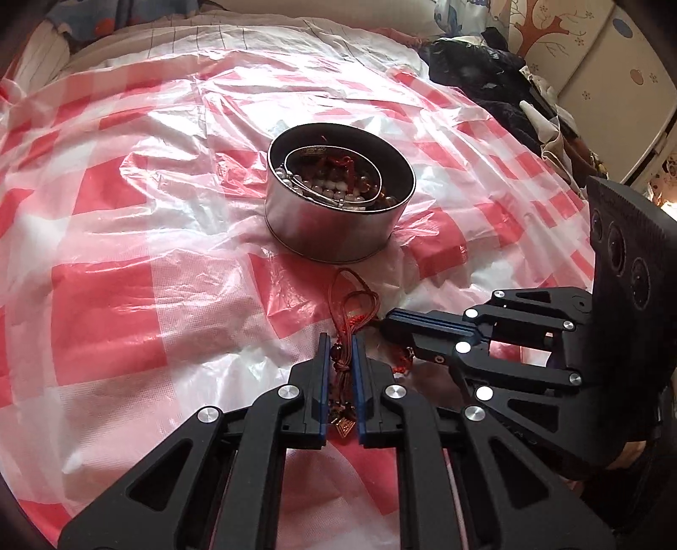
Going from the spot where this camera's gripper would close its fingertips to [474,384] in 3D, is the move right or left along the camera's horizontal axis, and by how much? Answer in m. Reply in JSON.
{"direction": "right", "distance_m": 0.058}

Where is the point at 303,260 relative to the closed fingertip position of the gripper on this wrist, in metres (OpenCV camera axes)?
(-0.020, -0.044, 0.025)

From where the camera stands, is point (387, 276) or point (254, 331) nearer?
point (254, 331)

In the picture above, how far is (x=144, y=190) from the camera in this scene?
0.421 ft

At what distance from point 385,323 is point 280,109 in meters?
0.239

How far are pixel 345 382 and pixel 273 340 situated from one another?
0.127 ft

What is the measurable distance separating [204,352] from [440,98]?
0.596 m

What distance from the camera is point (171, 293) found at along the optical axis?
9.8 cm

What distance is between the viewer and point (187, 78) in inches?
9.18

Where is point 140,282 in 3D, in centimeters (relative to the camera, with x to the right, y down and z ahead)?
(-8.6, 0.3, 9.1)

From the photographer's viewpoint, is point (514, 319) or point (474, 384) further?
point (514, 319)

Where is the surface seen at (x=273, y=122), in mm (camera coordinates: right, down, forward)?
(-61, -148, 217)

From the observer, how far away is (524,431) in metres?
0.061

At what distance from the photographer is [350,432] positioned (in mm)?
107

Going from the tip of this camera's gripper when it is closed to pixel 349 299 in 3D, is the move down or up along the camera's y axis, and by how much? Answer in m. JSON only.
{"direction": "up", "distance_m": 0.022}

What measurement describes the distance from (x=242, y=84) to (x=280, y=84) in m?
0.050

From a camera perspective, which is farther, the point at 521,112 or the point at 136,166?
the point at 521,112

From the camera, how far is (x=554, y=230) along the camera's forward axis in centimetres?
30.0

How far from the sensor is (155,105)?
0.567 feet

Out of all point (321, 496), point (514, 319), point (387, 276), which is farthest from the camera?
point (387, 276)

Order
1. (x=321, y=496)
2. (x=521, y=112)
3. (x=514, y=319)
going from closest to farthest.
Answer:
(x=321, y=496) < (x=514, y=319) < (x=521, y=112)

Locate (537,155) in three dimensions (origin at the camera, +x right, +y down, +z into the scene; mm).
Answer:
(501, -300, 453)

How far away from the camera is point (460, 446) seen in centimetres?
6.1

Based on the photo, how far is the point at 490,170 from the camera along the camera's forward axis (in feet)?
0.854

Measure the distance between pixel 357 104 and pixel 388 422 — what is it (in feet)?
1.150

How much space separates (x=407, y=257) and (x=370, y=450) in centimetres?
12.3

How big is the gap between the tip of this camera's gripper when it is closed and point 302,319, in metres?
0.021
